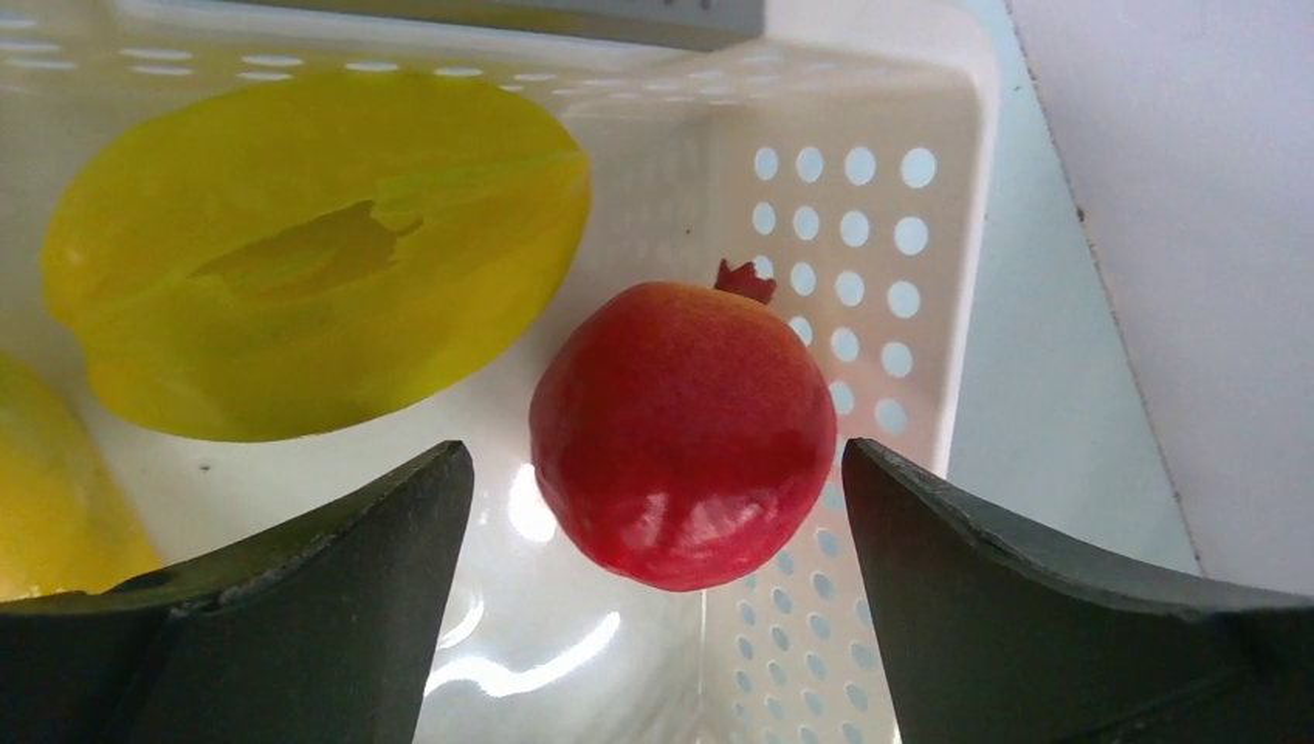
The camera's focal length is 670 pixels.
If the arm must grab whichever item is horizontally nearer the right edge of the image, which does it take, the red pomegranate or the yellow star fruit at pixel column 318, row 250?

the red pomegranate

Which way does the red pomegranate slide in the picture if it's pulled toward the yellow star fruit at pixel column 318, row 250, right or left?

left

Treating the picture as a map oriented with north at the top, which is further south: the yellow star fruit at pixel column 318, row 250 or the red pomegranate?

the red pomegranate

